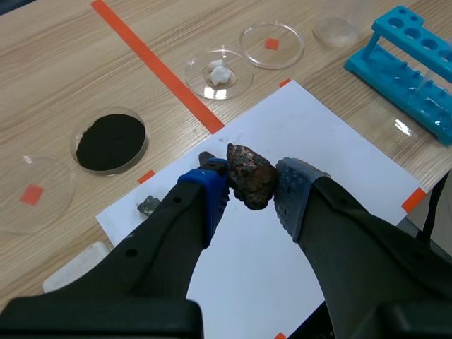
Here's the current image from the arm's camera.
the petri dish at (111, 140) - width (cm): 8.9
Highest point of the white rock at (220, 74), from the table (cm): 1.7
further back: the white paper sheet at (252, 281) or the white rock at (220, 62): white rock
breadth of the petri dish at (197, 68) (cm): 9.2
